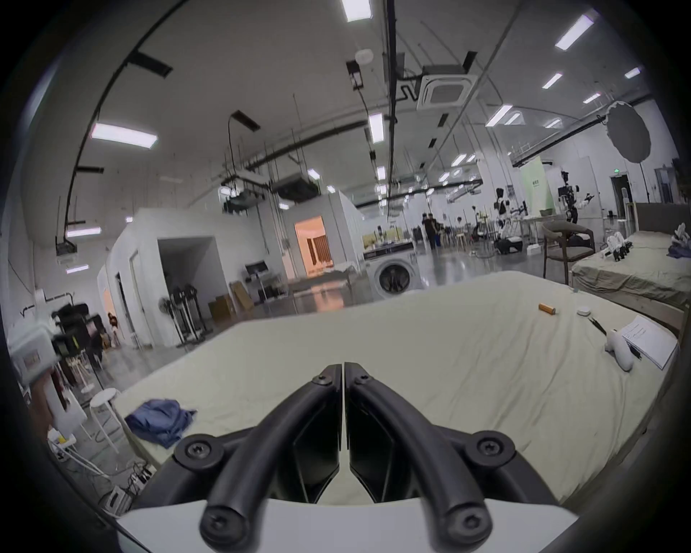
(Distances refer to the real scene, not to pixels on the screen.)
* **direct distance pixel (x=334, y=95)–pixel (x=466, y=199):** 641 cm
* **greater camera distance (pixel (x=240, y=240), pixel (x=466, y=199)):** Pixel (x=466, y=199)
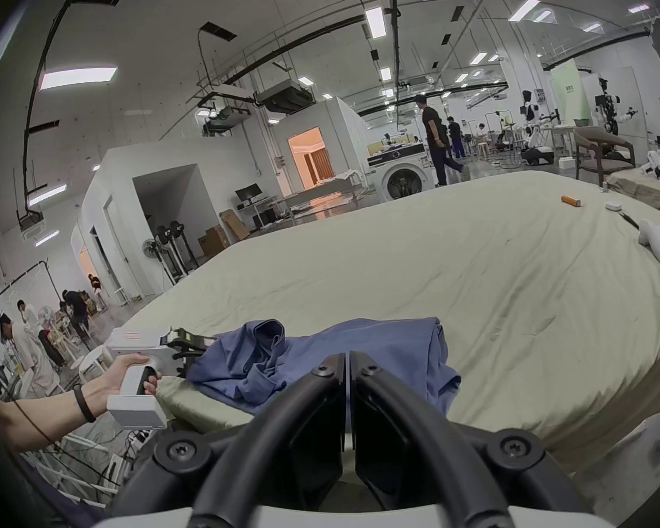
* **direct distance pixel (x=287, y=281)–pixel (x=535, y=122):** 537 cm
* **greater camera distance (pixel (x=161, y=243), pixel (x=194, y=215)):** Pixel (x=194, y=215)
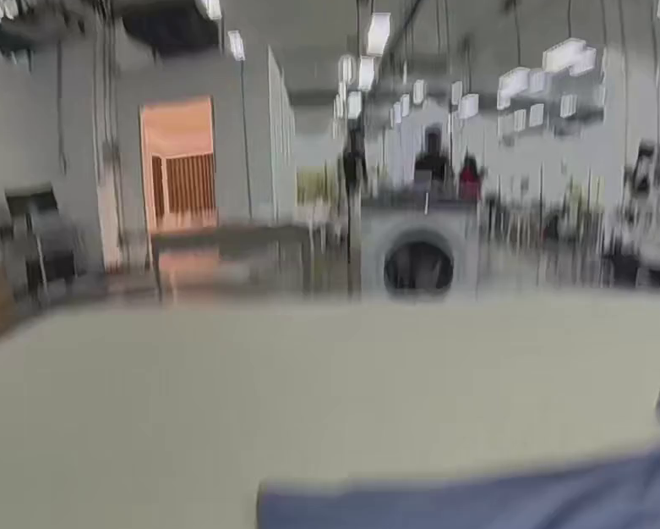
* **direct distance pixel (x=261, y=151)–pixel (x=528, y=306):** 646 cm
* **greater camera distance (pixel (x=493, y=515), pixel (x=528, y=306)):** Pixel (x=528, y=306)
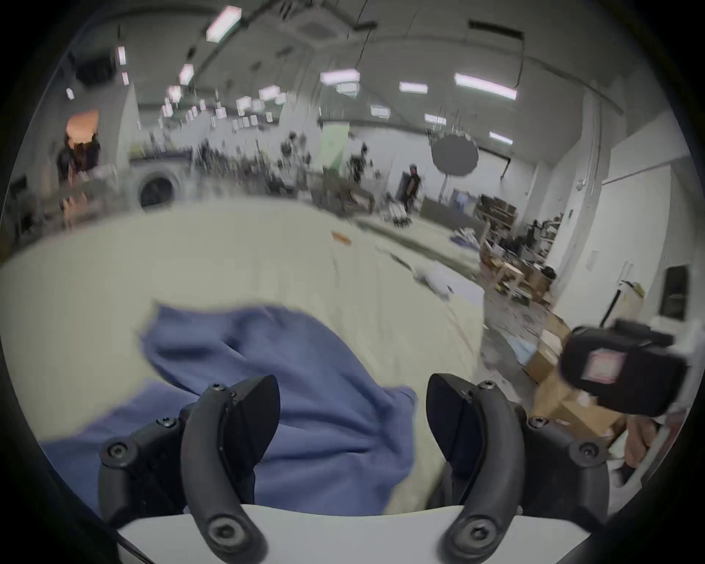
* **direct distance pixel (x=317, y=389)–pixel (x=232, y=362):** 11 cm
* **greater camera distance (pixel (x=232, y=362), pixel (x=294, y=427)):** Pixel (x=232, y=362)
